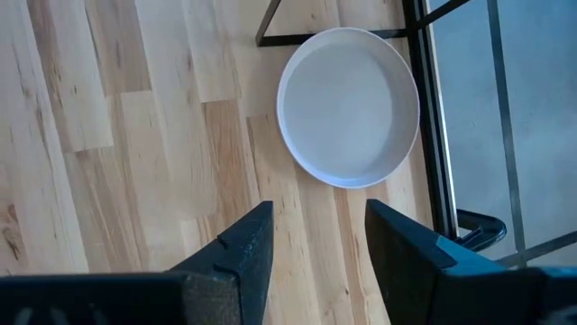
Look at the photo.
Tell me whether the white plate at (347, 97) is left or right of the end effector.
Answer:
Right
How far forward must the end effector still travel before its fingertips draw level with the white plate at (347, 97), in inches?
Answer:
10.7 in
